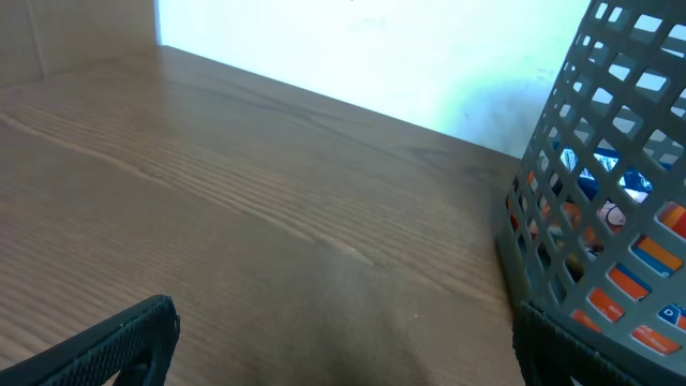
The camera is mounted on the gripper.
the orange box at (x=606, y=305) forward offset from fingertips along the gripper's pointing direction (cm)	9.1
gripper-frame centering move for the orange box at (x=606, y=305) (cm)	16.2 right and 8.3 down
